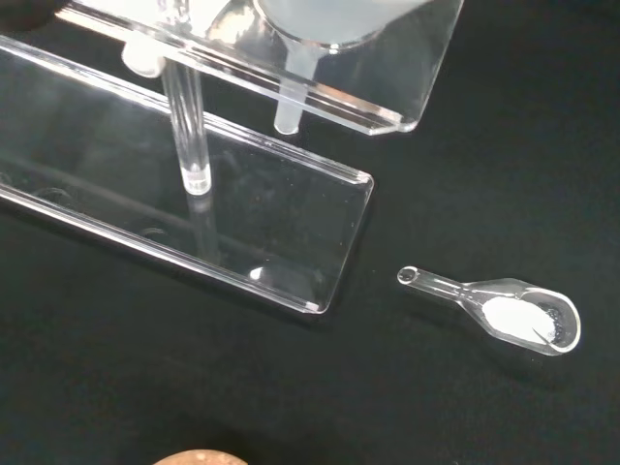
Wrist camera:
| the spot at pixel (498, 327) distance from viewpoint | 34.2 centimeters. |
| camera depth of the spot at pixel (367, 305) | 34.2 centimeters. |
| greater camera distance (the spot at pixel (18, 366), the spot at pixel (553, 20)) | The spot at pixel (553, 20). |
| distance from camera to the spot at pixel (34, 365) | 31.0 centimeters. |
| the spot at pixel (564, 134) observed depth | 40.2 centimeters. |
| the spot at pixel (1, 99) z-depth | 36.3 centimeters. |
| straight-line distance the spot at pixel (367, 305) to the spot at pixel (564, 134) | 18.5 centimeters. |
